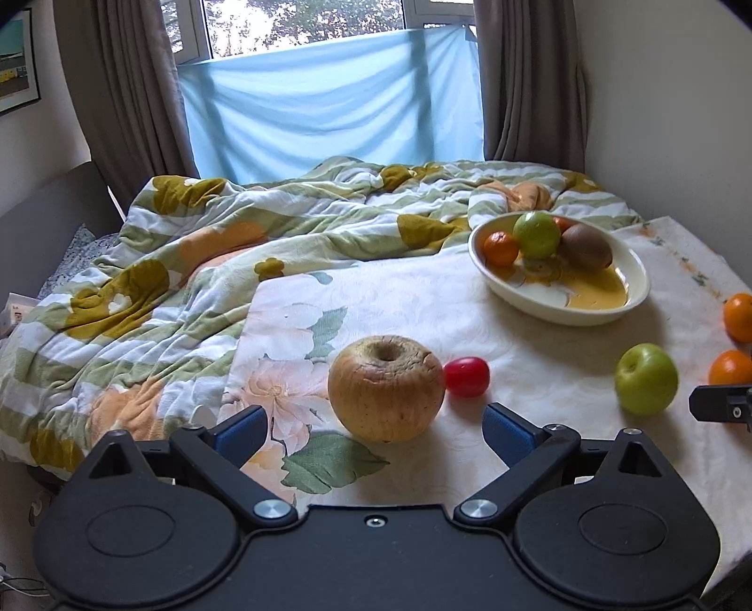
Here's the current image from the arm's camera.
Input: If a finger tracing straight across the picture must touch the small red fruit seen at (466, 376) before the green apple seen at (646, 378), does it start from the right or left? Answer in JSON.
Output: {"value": "left"}
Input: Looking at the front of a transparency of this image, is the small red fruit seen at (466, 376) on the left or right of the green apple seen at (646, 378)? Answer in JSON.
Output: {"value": "left"}
